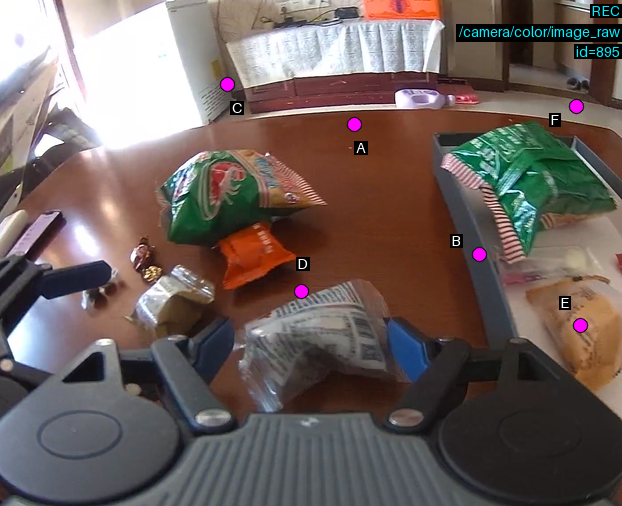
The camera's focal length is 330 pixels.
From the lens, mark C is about 210 cm away.
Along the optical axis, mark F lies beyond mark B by 135 cm.
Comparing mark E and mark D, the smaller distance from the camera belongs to mark E.
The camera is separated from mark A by 42 cm.
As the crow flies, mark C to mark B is 238 cm.
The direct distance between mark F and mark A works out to 224 cm.
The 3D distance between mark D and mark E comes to 18 cm.
